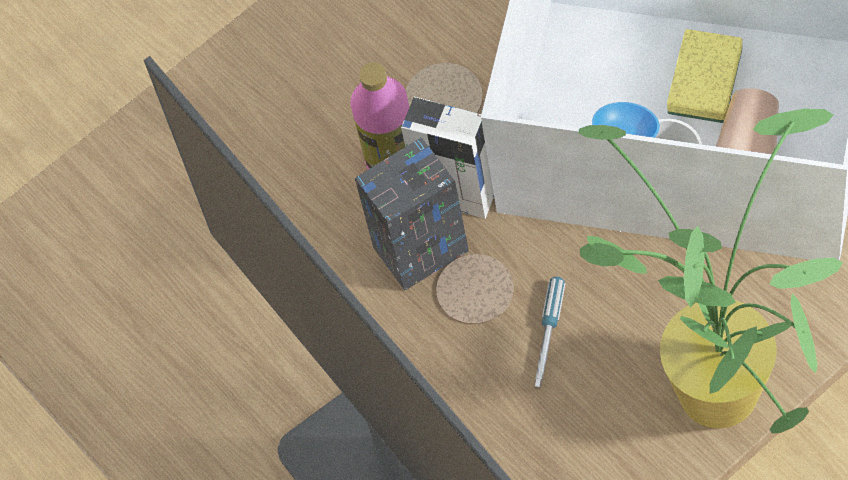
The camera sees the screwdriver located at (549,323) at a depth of 2.8 meters.
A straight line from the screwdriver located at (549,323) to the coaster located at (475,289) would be 0.1 meters long.
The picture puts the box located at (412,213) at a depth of 2.8 meters.
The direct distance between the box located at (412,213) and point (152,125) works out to 0.4 meters.
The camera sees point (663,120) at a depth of 2.9 meters.
